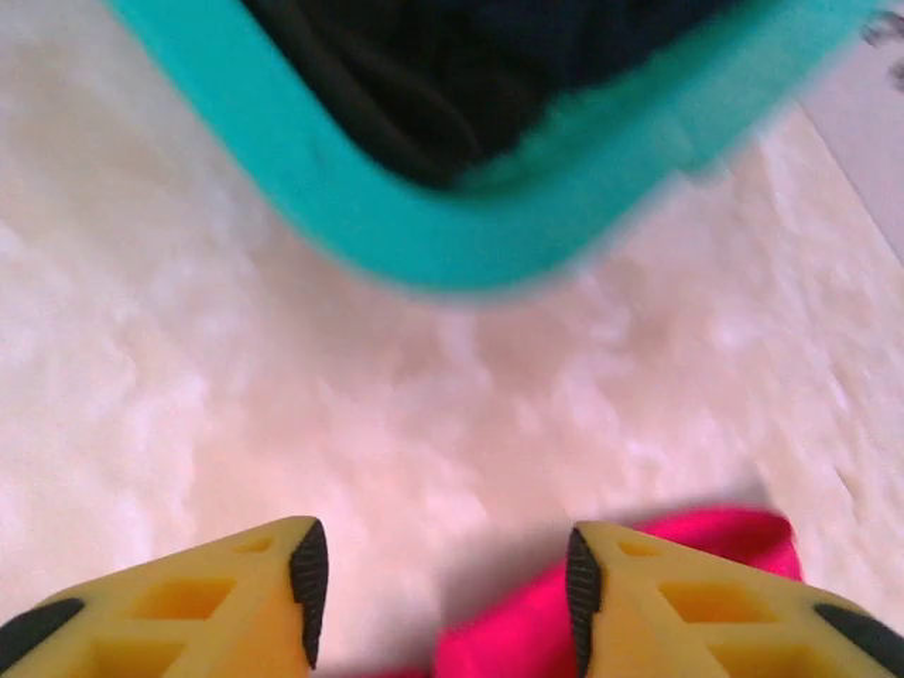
Input: Which direction, up or down in its own view, must the hand go to point right at the teal basket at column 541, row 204? Answer in a sentence.
Output: To line up on the teal basket, the camera view shows the gripper should go up.
Input: How far left or right, up or down, and forward or back must the fingertips move to reach the red cloth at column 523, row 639 (centimeters)? A rough figure will do. Answer in a sentence.
Output: The gripper-frame move from the fingertips to the red cloth is 2 cm right, 8 cm down and 4 cm forward.
